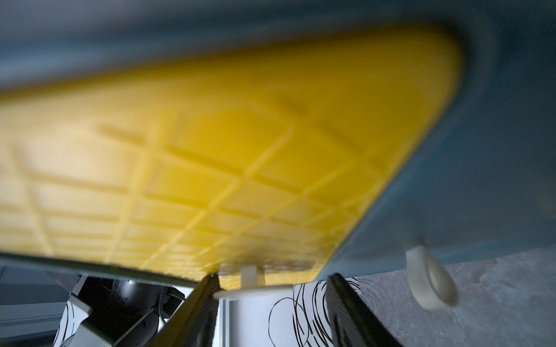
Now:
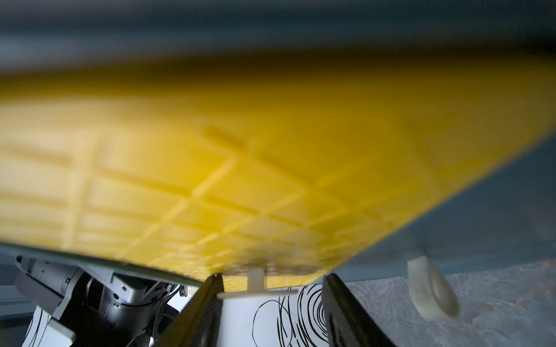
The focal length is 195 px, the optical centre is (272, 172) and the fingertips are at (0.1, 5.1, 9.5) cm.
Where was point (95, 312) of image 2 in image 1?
[108, 290]
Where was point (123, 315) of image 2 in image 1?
[134, 290]
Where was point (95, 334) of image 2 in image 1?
[107, 312]
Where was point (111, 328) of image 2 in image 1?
[123, 303]
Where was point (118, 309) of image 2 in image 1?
[130, 284]
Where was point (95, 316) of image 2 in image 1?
[108, 294]
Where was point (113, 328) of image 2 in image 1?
[124, 304]
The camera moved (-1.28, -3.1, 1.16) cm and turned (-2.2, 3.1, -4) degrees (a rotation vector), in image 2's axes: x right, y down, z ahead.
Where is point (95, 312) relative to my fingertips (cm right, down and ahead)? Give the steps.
Match in image 1: (108, 290)
Lens distortion: small
Without the rotation = (108, 290) rotated by (2.2, -3.1, 4) degrees = (85, 273)
Parallax in y = 273 - 312 = -39 px
Pixels from centre = 273 - 172 = 101 px
Depth = (focal length * move down - pixels from centre * move ahead) / parallax = (195 * (-3.1) - 101 * 1.16) / (-39) = (-604.5 - 117.16) / (-39) = -721.66 / (-39) = 18.5 cm
Right of the camera ≈ -16.8 cm
Down from the camera ≈ 12.4 cm
Offset = (right, down, depth) - fingertips = (-16.8, 12.4, 18.5) - (0.1, 5.1, 9.5) = (-16.9, 7.3, 9.0) cm
Is that point where the fingertips would close? no
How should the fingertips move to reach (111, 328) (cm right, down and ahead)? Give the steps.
Match in image 1: (123, 303)
Lens distortion: small
Without the rotation = (123, 303) rotated by (2.2, -3.1, 4) degrees = (101, 287)
Parallax in y = 287 - 328 = -41 px
Pixels from centre = 287 - 172 = 115 px
Depth = (focal length * move down - pixels from centre * move ahead) / parallax = (195 * (-3.1) - 115 * 1.16) / (-41) = (-604.5 - 133.4) / (-41) = -737.9 / (-41) = 18.0 cm
Right of the camera ≈ -15.0 cm
Down from the camera ≈ 13.5 cm
Offset = (right, down, depth) - fingertips = (-15.0, 13.5, 18.0) - (0.1, 5.1, 9.5) = (-15.1, 8.4, 8.5) cm
Is that point where the fingertips would close? no
